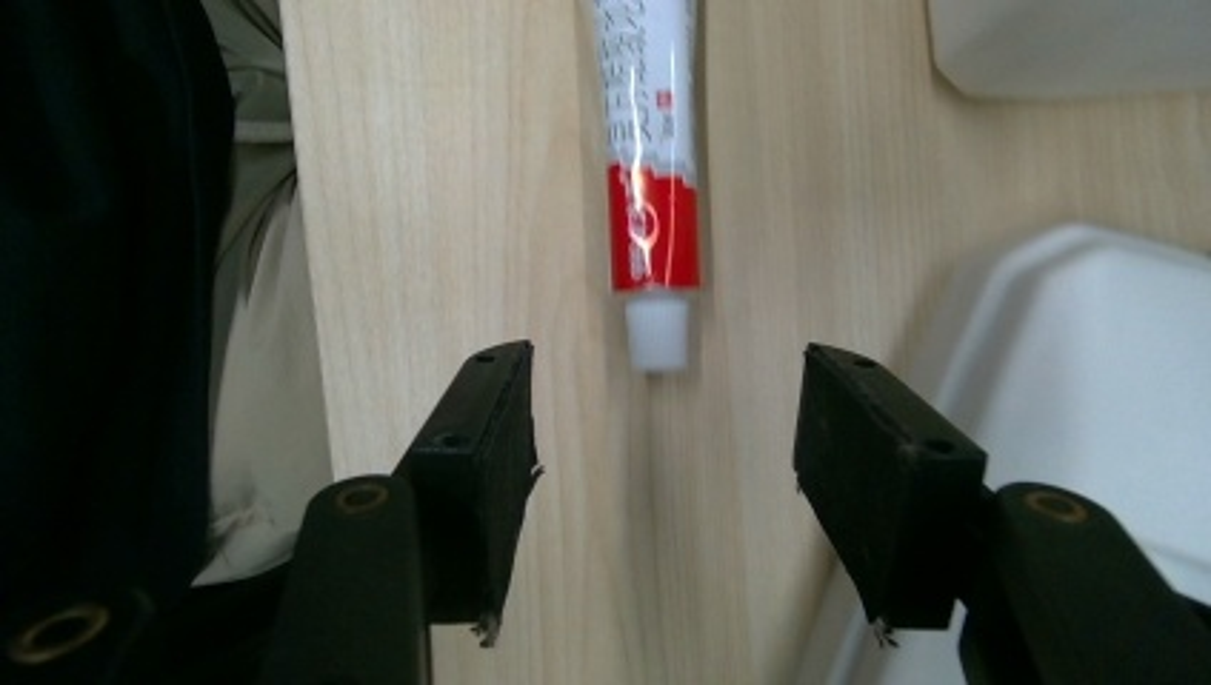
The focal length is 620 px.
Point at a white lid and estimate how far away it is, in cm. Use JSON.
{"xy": [658, 309], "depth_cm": 14.3}
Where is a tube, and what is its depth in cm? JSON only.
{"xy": [638, 47], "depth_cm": 14.0}
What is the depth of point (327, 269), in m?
0.160
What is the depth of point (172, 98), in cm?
21.5
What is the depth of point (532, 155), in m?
0.158
